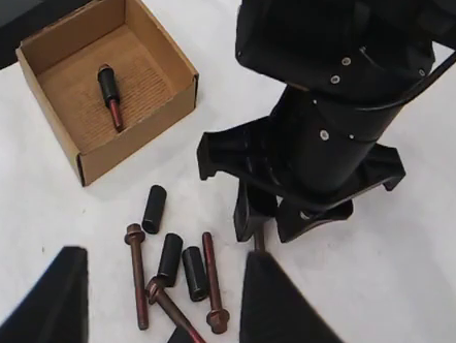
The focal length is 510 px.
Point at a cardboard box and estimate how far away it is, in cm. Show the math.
Position in the image: (141, 130)
Edges: (47, 117), (176, 44)
Span in the image = √((176 - 47)² + (117 - 44)²) = 148 px
Actual span ≈ 14.3 cm
Distance from the camera = focal length × actual span / span in the image = 510 × 14.3 / 148 = 49.3 cm
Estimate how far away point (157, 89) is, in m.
0.515
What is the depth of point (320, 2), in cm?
21.6
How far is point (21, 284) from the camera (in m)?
0.396
